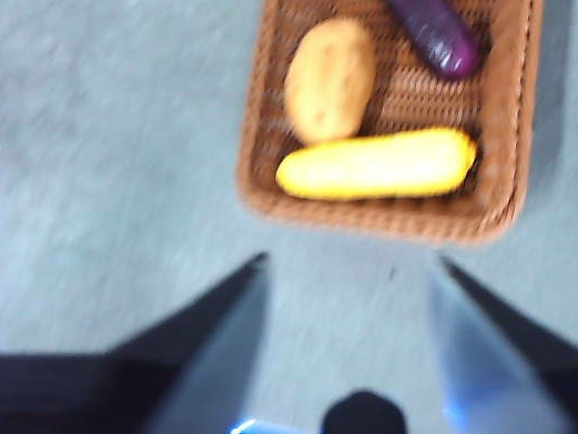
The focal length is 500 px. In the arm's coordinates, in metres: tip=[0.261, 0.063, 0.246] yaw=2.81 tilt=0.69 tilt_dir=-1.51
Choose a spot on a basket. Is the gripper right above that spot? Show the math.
Basket: pixel (505, 89)
Spot straight below the gripper: (456, 287)
Offset right in the picture ≈ 0.042 m
Offset up in the picture ≈ 0.121 m
Picture right, in the arm's axes = (cos(yaw), sin(yaw)) = (cos(2.81), sin(2.81)) = (-0.946, 0.326)
Picture up, in the arm's axes = (-sin(yaw), cos(yaw)) = (-0.326, -0.946)
Move = offset right * picture right + offset up * picture up = 0.042 * (-0.946, 0.326) + 0.121 * (-0.326, -0.946) = (-0.079, -0.101) m
Target = tip + move = (0.261, 0.063) + (-0.079, -0.101) = (0.182, -0.038) m
Distance to move = sqrt((-0.079)^2 + (-0.101)^2) = 0.128 m
Lined up (within 0.02 m)? 0.128 >= 0.02, so no
